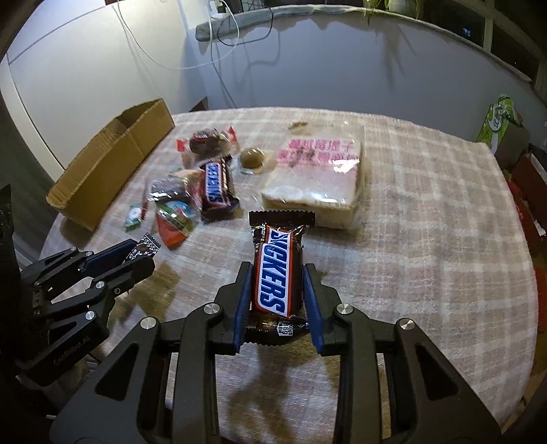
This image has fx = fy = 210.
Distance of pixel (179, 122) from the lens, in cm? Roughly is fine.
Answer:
35 cm, roughly.
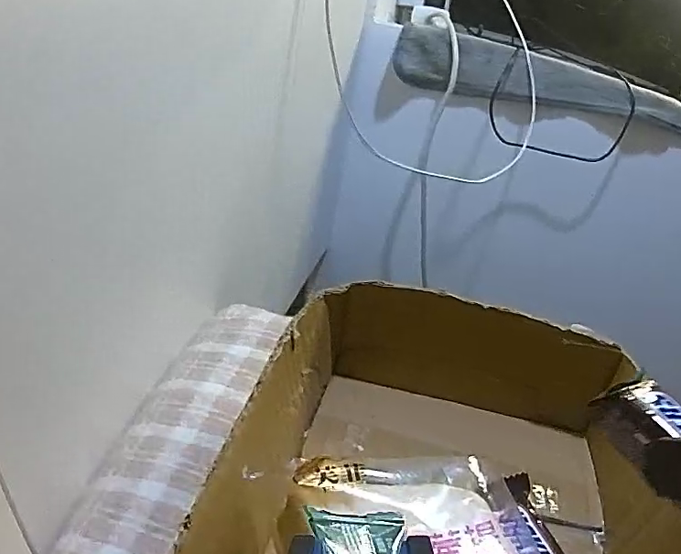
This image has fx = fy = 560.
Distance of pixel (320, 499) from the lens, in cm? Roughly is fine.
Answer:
18 cm, roughly.
